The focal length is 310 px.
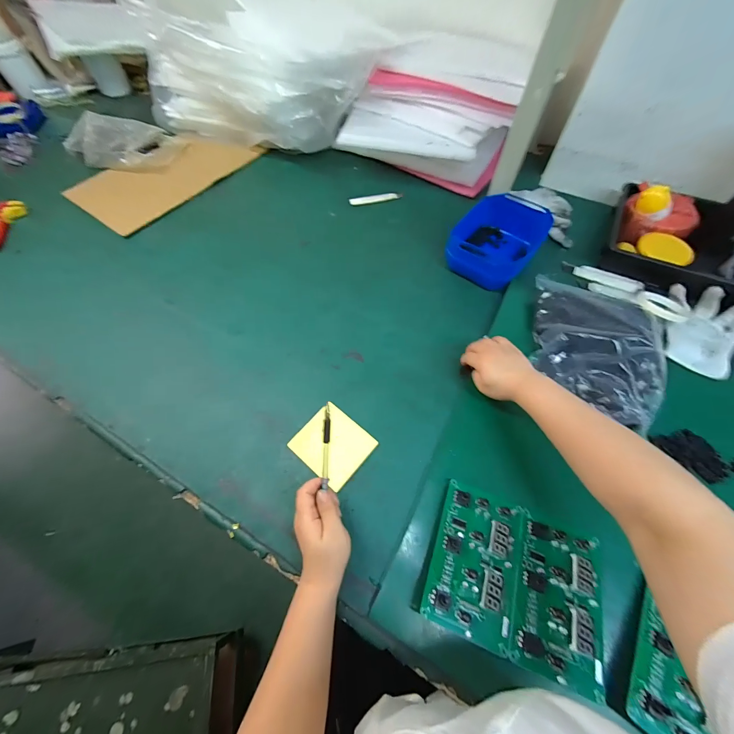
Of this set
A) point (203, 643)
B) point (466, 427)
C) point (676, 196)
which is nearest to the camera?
point (466, 427)

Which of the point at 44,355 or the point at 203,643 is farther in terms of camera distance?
the point at 203,643

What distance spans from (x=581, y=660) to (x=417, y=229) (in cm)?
75.9

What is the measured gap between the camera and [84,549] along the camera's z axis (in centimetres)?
103.3

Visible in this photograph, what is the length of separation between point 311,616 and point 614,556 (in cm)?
38.2

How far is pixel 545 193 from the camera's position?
74.7cm

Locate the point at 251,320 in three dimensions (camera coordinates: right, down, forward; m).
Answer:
(-0.225, -0.090, 0.608)

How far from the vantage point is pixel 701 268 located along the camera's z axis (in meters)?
0.692

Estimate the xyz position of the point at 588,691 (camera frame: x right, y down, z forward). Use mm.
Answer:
(234, 343, 328)

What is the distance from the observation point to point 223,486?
466 mm

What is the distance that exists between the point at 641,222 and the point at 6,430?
223.5cm

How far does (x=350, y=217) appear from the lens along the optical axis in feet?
2.485

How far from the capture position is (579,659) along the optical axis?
0.343 metres

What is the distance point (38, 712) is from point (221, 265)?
3.610 ft

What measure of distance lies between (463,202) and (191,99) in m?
0.826

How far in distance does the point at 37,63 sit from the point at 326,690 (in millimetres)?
1963

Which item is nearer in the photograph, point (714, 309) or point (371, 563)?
point (371, 563)

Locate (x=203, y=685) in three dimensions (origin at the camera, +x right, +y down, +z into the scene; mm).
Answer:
(-376, 734, 716)

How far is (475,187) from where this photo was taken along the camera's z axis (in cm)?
78.7

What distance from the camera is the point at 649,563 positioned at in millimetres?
274

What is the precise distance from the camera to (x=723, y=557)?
243 millimetres

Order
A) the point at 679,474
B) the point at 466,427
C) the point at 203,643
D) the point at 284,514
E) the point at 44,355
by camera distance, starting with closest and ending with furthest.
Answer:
1. the point at 679,474
2. the point at 284,514
3. the point at 466,427
4. the point at 44,355
5. the point at 203,643

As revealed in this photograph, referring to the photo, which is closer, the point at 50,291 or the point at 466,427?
the point at 466,427
